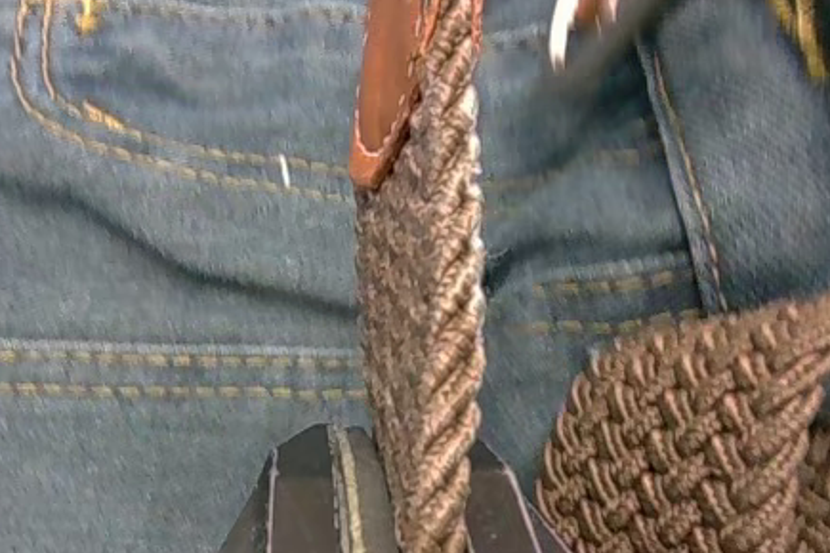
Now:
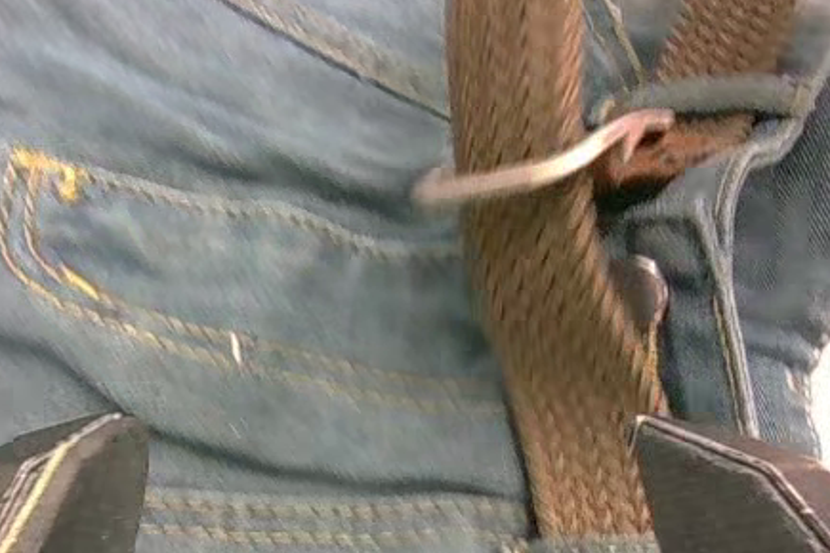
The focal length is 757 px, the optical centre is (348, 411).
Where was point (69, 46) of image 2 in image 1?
out of view
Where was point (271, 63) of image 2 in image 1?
out of view
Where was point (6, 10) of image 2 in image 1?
out of view
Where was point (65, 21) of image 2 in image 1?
out of view
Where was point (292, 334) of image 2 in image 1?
hidden
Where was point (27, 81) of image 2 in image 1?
out of view
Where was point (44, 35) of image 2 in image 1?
out of view
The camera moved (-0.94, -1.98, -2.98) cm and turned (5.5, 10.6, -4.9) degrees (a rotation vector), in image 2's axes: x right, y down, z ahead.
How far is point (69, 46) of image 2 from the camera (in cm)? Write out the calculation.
Match in image 1: out of view, so can't triangulate
Estimated depth ≈ 20.2 cm
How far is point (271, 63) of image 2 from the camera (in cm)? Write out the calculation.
Match in image 1: out of view, so can't triangulate
Estimated depth ≈ 21.3 cm
